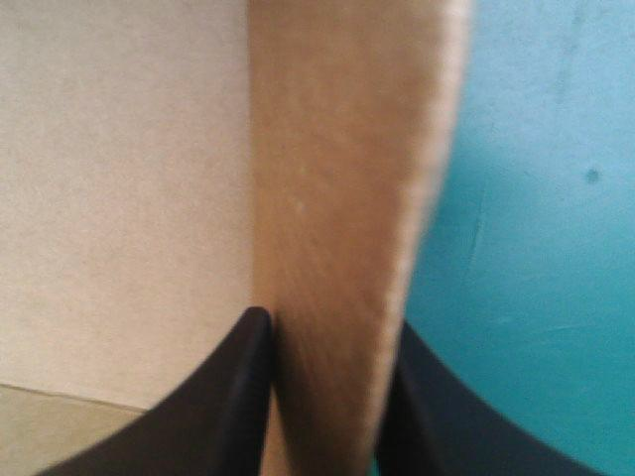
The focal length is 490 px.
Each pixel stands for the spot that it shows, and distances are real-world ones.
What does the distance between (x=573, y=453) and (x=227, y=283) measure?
144 millimetres

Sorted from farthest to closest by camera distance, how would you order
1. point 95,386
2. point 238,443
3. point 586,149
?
point 95,386, point 586,149, point 238,443

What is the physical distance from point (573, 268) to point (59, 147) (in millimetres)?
182

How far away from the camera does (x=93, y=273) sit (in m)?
0.192

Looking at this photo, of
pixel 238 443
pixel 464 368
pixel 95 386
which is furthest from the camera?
pixel 95 386

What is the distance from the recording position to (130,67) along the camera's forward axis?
0.539ft

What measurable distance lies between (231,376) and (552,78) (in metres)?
0.124

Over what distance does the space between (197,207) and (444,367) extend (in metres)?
0.112

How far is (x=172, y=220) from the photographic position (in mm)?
179

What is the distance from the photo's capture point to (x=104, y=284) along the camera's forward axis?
0.192 m

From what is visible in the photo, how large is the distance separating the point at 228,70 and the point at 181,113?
22 mm

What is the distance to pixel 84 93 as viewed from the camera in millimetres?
169

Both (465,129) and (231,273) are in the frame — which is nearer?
(465,129)

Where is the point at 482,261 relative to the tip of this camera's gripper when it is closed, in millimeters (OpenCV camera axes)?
(55, -16, 44)

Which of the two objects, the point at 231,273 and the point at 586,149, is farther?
the point at 231,273

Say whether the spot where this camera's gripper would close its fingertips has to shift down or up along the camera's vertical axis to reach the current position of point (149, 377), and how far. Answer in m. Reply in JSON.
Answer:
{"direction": "down", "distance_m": 0.035}

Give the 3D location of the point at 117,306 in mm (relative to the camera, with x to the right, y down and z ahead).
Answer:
(-79, 36, 195)

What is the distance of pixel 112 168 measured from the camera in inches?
6.95

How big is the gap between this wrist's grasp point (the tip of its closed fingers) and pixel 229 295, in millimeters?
72

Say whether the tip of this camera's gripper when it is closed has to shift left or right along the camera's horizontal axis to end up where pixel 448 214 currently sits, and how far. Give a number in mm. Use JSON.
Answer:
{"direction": "right", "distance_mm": 43}

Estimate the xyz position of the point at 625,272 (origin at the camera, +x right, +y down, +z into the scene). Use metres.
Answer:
(0.100, 0.019, 0.160)

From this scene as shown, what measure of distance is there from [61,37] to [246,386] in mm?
140

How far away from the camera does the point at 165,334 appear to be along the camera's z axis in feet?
0.642

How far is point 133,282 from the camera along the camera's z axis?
0.624 feet

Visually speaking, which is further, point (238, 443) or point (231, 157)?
point (231, 157)

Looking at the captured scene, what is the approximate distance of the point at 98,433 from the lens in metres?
0.199

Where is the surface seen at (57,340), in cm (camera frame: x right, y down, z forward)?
(-10.7, 5.2, 20.5)
